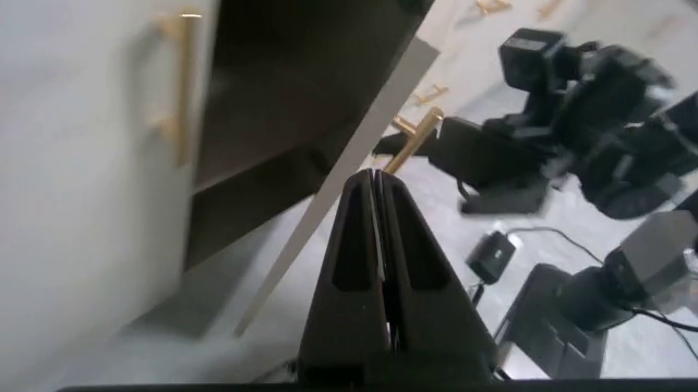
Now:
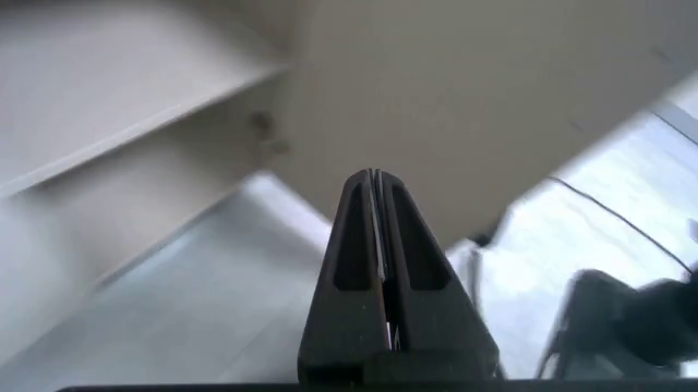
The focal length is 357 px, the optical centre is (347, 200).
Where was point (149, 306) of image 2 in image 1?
[212, 302]
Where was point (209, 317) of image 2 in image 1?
[259, 317]
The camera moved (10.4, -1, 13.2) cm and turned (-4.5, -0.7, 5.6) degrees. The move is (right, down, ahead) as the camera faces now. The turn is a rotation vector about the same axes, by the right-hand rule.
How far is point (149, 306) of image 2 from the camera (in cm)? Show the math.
Match in image 1: (212, 302)
Lens distortion: small
Without the rotation = (212, 302) rotated by (4.5, 0.7, -5.6) degrees = (229, 284)
Shift in x = 229 - 149 = 80 px
Pixels from centre = 229 - 347 = -118 px
Depth = (focal length * move right - pixels from centre * move ahead) / shift = (357 * 10.4 - (-118) * 13.2) / 80 = (3712.8 - (-1557.6)) / 80 = 5270.4 / 80 = 65.9 cm
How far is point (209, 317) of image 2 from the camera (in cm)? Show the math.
Match in image 1: (259, 317)
Lens distortion: small
Without the rotation = (259, 317) rotated by (4.5, 0.7, -5.6) degrees = (276, 294)
Shift in x = 276 - 209 = 67 px
Pixels from centre = 276 - 347 = -71 px
Depth = (focal length * move right - pixels from centre * move ahead) / shift = (357 * 10.4 - (-71) * 13.2) / 67 = (3712.8 - (-937.2)) / 67 = 4650 / 67 = 69.4 cm
